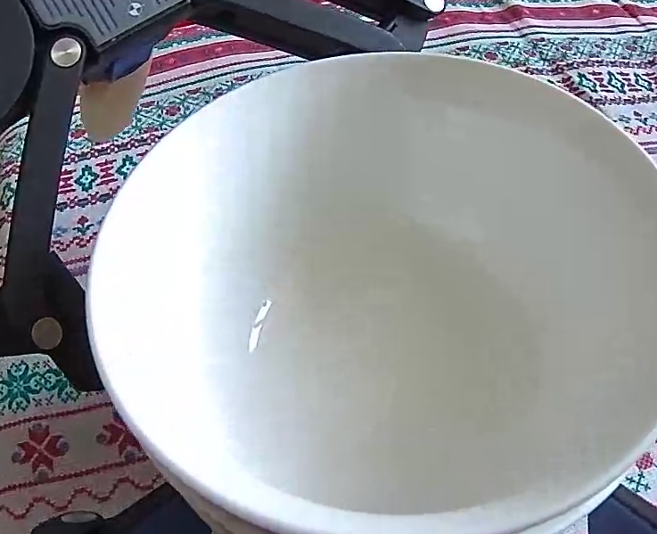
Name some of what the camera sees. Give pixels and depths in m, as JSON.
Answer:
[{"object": "bowls", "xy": [398, 299], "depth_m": 0.149}]

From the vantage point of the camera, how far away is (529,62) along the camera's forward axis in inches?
12.25

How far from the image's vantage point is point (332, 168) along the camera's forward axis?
0.484ft

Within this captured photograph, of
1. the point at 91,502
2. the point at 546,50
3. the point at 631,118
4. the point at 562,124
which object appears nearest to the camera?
the point at 562,124

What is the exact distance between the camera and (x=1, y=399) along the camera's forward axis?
19.8 cm

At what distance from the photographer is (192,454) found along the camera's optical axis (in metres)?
0.091

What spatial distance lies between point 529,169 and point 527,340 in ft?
0.120

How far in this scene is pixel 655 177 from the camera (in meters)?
0.115

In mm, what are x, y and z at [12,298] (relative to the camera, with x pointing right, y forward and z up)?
(-70, 135, -5)

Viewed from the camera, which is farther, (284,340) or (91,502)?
(91,502)

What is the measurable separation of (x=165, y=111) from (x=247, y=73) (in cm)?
4.3

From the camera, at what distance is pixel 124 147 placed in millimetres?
276

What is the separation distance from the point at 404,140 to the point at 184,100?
0.177 m

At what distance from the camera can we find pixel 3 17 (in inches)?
5.22

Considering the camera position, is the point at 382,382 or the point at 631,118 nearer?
the point at 382,382

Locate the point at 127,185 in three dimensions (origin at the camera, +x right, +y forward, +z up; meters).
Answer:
(-0.038, 0.121, 0.016)

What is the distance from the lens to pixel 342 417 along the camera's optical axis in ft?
0.442

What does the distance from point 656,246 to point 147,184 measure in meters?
0.096
